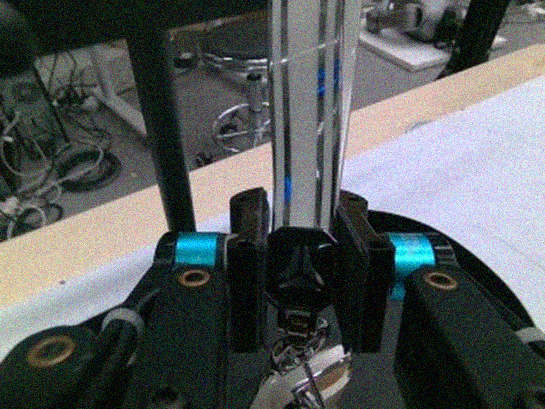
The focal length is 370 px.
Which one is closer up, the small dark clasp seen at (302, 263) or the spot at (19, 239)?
The small dark clasp seen at (302, 263).
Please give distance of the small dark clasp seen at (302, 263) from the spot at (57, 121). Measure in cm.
159.1 centimeters.
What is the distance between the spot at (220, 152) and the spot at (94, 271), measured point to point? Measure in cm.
123.4 centimeters.
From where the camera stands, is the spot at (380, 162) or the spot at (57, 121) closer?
The spot at (380, 162).
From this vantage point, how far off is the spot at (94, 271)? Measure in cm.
24.6 centimeters.
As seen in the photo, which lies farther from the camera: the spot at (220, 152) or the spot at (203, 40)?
The spot at (220, 152).
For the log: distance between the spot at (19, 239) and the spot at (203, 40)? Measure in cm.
91.1 centimeters.
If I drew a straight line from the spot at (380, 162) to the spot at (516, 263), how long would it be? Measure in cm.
12.9 centimeters.
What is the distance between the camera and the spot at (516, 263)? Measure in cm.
25.2 centimeters.
